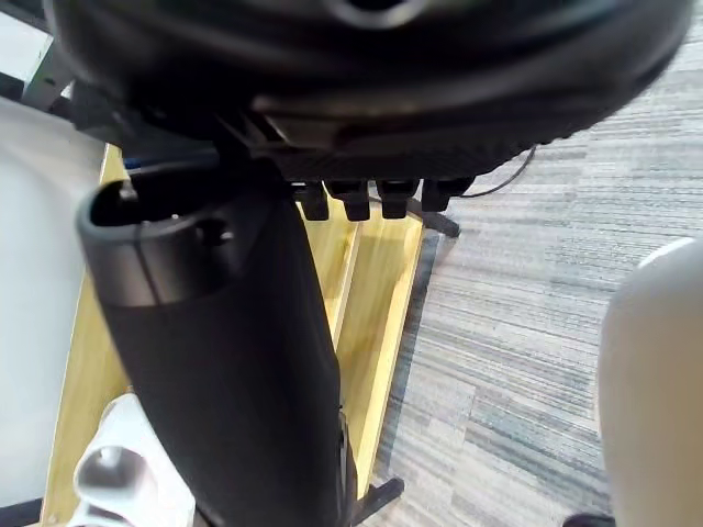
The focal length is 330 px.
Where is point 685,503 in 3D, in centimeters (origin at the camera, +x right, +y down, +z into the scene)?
(9.9, 7.0, 9.6)

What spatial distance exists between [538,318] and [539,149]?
0.30m

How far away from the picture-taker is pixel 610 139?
53.0 centimetres

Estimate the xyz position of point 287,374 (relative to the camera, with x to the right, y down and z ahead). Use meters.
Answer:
(-0.012, 0.017, 0.055)

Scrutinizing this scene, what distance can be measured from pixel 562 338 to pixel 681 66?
1.475 feet

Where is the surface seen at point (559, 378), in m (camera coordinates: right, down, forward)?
(0.324, 0.174, 0.533)

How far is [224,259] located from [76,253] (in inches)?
20.73

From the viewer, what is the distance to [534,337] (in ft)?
1.85

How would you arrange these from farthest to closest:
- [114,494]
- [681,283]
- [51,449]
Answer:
[51,449] > [114,494] > [681,283]

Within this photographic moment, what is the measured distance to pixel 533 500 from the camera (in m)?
0.53

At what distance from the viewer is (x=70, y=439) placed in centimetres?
43.8

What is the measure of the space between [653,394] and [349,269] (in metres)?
0.39

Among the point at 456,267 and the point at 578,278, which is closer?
the point at 578,278

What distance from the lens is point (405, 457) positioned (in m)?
0.68

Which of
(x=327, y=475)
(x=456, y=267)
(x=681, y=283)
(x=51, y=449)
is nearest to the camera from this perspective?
(x=327, y=475)

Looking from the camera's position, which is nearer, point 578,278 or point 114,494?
point 114,494

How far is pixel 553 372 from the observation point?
54.0cm

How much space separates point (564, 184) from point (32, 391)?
2.716 ft

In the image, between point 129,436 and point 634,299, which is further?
point 129,436

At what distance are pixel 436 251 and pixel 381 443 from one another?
430 mm

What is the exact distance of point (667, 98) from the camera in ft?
1.61

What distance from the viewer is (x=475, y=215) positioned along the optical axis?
65.9 cm

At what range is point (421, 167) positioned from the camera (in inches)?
2.52
